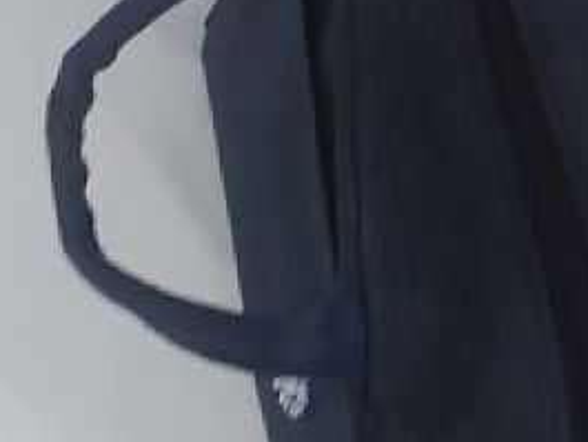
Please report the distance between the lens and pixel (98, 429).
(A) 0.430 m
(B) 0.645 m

A

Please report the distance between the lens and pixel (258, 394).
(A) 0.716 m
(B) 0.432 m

B

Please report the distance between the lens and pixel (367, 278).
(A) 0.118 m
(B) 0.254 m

B

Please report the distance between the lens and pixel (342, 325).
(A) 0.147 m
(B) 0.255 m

B

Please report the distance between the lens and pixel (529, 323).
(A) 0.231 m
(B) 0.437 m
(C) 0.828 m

A

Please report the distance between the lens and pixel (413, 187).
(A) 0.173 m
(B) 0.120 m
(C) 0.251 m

C

